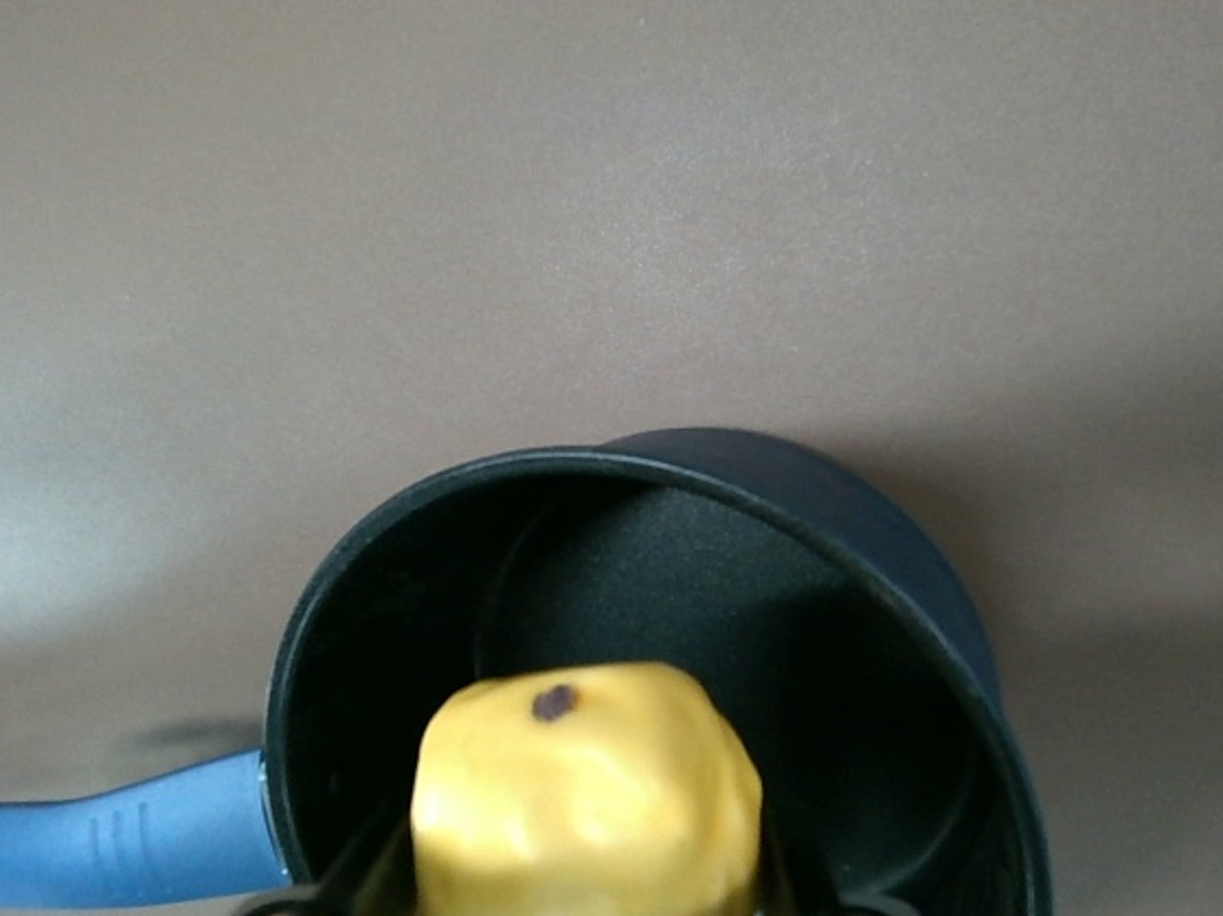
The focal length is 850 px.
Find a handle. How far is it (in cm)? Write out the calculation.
Position in the image: (176, 835)
Edge pixels: (100, 796), (120, 906)
Apparent size = √((120 - 100)² + (906 - 796)²) = 112 px
Actual size ≈ 3.6 cm
Distance = focal length × actual size / apparent size = 850 × 3.6 / 112 = 27.3 cm
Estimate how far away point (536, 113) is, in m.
0.23
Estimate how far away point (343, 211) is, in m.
0.26
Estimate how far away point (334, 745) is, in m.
0.20
